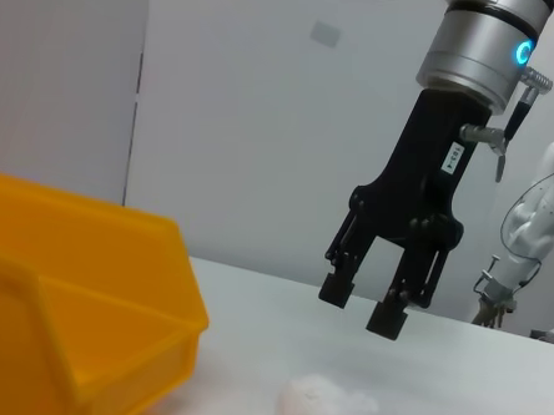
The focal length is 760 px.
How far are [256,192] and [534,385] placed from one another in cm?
34.5

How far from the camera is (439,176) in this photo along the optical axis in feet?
1.695

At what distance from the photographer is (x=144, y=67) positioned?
2.704ft

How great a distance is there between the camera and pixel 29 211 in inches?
20.26

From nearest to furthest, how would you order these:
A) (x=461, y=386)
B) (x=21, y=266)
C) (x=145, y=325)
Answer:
(x=21, y=266) → (x=145, y=325) → (x=461, y=386)

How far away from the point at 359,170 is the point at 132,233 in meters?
0.360

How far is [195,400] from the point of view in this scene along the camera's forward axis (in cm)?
50.8

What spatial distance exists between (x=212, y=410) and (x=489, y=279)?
62.91 inches

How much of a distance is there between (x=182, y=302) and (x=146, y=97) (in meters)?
0.403

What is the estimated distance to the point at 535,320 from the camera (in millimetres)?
2289

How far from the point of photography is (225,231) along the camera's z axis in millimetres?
840

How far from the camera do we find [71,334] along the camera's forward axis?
509mm

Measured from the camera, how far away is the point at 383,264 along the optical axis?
2.652 feet

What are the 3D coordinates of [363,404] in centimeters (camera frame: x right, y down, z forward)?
(5.4, 12.4, 47.8)

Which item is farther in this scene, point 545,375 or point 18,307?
point 545,375

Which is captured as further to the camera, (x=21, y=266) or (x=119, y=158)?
(x=119, y=158)

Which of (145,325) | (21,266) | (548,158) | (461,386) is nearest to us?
(21,266)

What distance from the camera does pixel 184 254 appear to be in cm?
48.4

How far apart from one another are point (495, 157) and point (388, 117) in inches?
4.47

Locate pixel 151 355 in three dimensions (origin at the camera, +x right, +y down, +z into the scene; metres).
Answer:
(-0.071, 0.084, 0.428)

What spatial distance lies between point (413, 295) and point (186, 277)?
157mm

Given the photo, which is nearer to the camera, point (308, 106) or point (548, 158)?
point (308, 106)

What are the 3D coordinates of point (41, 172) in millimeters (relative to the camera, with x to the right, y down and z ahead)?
(-212, -32, 689)
